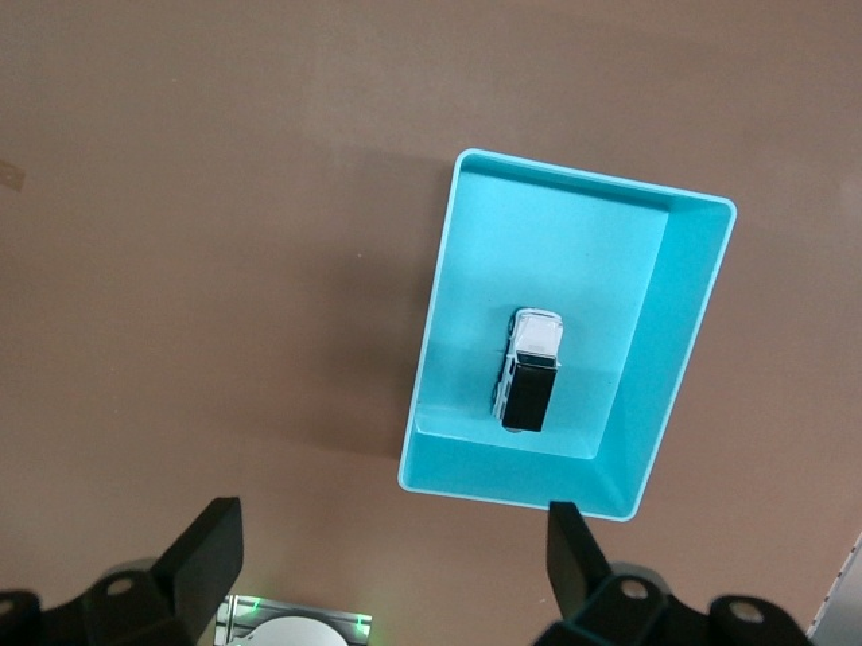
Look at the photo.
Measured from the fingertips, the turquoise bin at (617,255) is 17.7 inches away.
